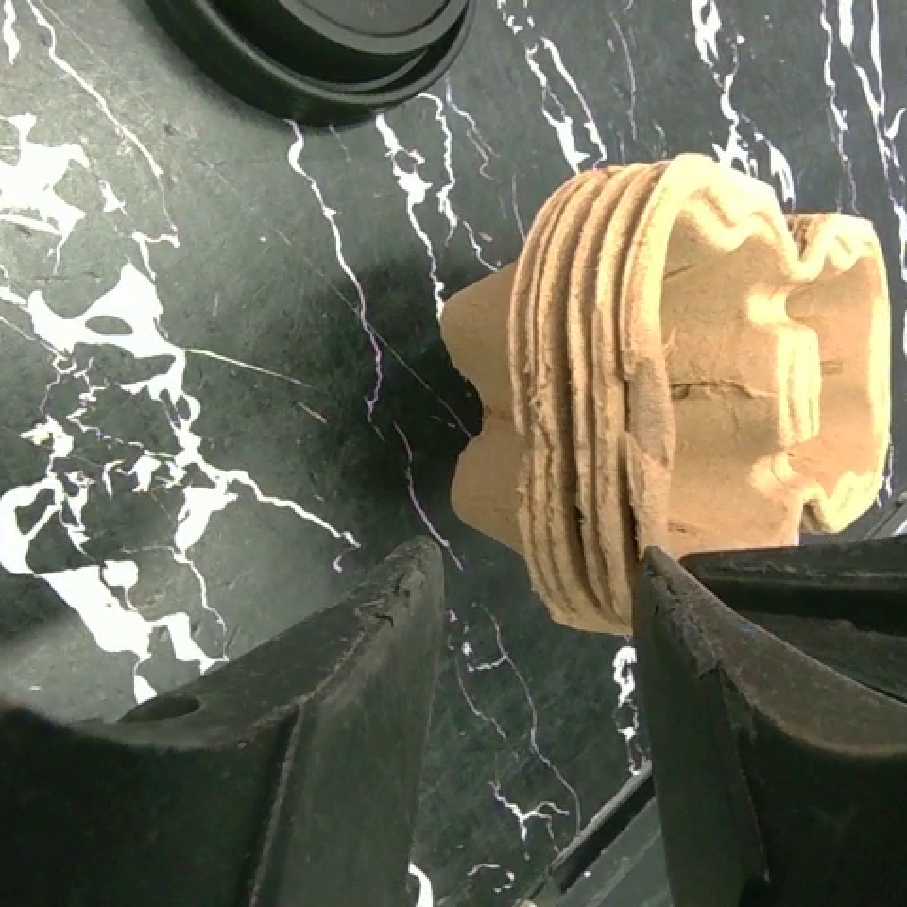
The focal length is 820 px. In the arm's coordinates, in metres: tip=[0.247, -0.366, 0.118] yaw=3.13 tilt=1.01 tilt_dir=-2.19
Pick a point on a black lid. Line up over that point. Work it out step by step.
Black lid: at (324, 61)
Where the gripper would land: (287, 495)
Offset right in the picture ≈ 0.001 m
Offset up in the picture ≈ 0.108 m
Picture right, in the arm's axes = (cos(yaw), sin(yaw)) = (cos(3.13), sin(3.13)) = (-1.000, 0.012)
Picture up, in the arm's axes = (-sin(yaw), cos(yaw)) = (-0.012, -1.000)
Move = offset right × picture right + offset up × picture up = 0.001 × (-1.000, 0.012) + 0.108 × (-0.012, -1.000) = (-0.002, -0.108) m
Goal = tip + move = (0.247, -0.366) + (-0.002, -0.108) = (0.245, -0.474) m
Distance to move = √((-0.002)² + (-0.108)²) = 0.108 m
Lined up before the move (within 0.02 m)? 0.108 ≥ 0.02, so no
